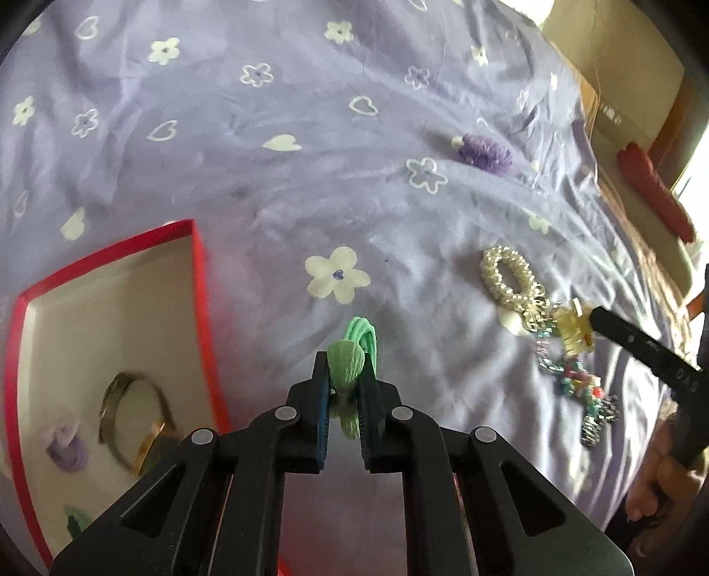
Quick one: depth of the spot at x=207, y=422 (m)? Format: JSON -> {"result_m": 0.124}
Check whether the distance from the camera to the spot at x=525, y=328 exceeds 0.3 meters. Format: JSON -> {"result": false}
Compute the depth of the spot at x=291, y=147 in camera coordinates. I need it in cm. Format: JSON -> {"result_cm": 23.2}
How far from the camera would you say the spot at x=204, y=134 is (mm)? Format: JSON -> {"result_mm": 222}
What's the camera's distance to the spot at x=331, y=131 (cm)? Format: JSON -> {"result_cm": 25.7}
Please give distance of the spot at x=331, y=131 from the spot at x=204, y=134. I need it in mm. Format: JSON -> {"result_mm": 136}
